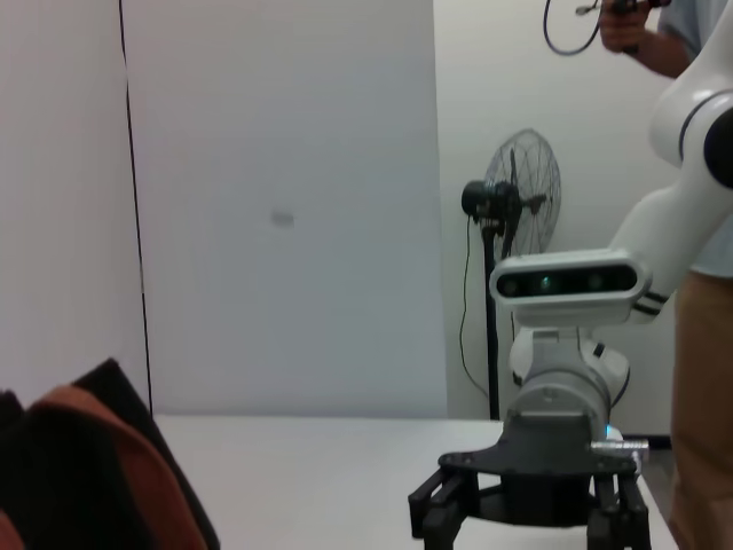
<question>Depth reading at pixel (259, 73)?
1: 0.26 m
2: 0.84 m
3: 0.57 m
4: 0.38 m</question>
<answer>2: 0.84 m</answer>
<question>Need depth of the black standing fan at (518, 196) from the camera.
1: 2.39 m
2: 1.13 m
3: 0.53 m</question>
<answer>1: 2.39 m</answer>
<question>Judging by depth only, is pixel (175, 128) nearer to the viewer than pixel (399, 484)?
1: No
2: Yes</question>
<answer>1: No</answer>
<question>Measure pixel (430, 72) to pixel (277, 76), straight line.
1: 0.18 m
2: 0.11 m
3: 0.29 m
4: 0.46 m</question>
<answer>1: 0.18 m</answer>
<question>What is the distance between the camera and pixel (338, 362)?
1: 2.02 m
2: 1.34 m
3: 0.88 m</question>
<answer>3: 0.88 m</answer>
<question>Find the distance between pixel (277, 76) and the camera.
1: 0.38 m
2: 0.84 m</question>
<answer>2: 0.84 m</answer>
<question>How far from the camera would you say pixel (430, 72) is?
1: 0.47 m
2: 0.82 m</question>
<answer>2: 0.82 m</answer>
<question>Could you tell me how far apart pixel (180, 230) and the black standing fan at (518, 196) really are?
1: 0.89 m
2: 1.70 m</question>
<answer>2: 1.70 m</answer>
